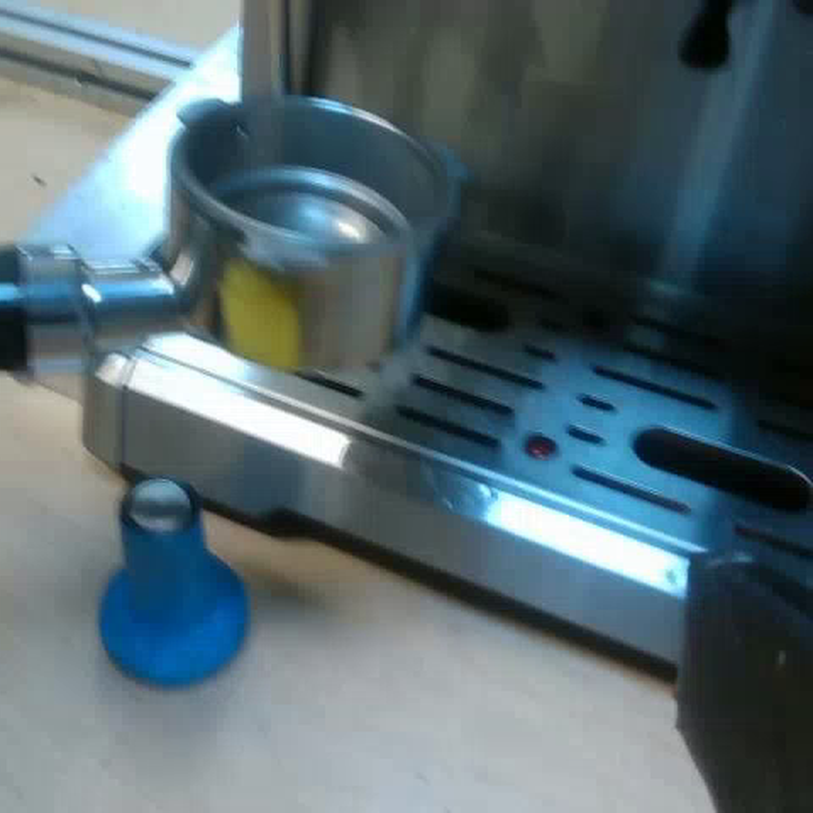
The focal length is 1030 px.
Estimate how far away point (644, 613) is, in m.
0.321
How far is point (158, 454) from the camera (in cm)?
37.2
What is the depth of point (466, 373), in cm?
36.0
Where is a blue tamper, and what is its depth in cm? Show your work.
Position in the image: (168, 595)
Edges: (114, 572), (248, 602)
Size in pixels = sqrt((248 - 114)^2 + (602 - 572)^2) = 137 px
True size ≈ 4.7 cm
Distance = focal length * true size / size in pixels = 1030 * 4.7 / 137 = 35.3 cm
